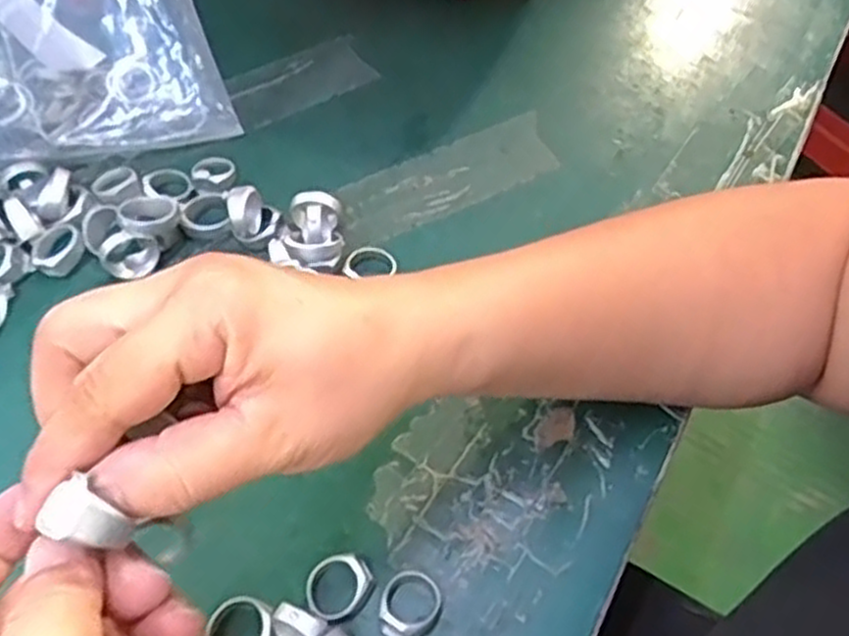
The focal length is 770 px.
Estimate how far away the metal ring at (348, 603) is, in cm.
28.7
